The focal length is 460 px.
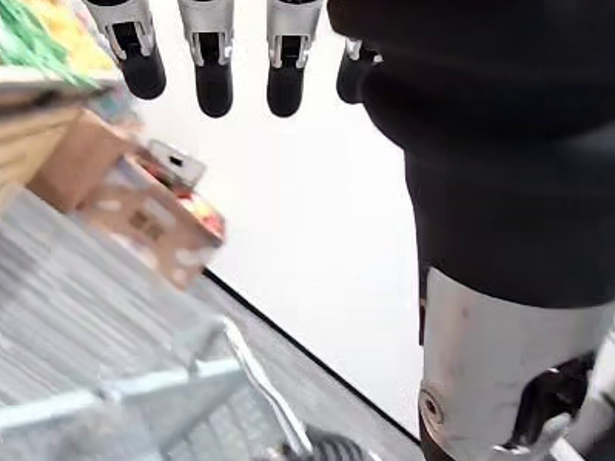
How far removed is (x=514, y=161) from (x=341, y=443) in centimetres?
37.1

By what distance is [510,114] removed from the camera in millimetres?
65

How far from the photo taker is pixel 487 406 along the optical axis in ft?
0.354

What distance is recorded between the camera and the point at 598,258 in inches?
3.10

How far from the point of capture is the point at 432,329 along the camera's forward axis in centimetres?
10.6

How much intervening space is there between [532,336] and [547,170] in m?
0.040

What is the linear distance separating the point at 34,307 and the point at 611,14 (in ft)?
5.361

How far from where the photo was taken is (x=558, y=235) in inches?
3.02

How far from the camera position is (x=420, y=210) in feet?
0.293

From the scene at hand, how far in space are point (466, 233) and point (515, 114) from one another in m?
0.025

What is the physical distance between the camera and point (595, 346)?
0.097 metres

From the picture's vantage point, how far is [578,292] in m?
0.084

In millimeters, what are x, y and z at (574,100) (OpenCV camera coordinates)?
(33, -16, 61)

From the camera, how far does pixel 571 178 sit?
0.066 m

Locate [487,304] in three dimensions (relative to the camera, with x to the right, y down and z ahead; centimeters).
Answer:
(3.3, 1.4, 9.1)

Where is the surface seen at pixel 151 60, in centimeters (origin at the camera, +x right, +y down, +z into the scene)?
(-5.3, -5.7, 15.2)

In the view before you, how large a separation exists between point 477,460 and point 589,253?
73 mm
